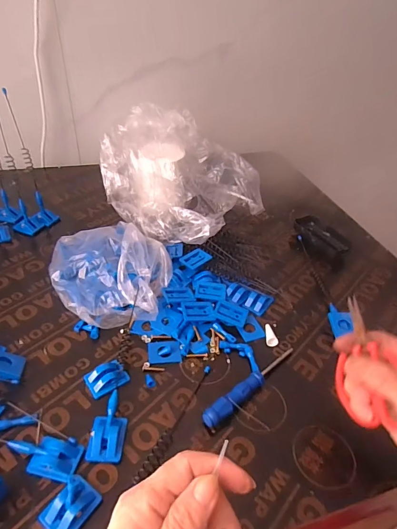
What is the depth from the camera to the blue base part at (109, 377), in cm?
41.6
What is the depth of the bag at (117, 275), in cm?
53.4
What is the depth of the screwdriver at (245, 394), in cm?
41.6
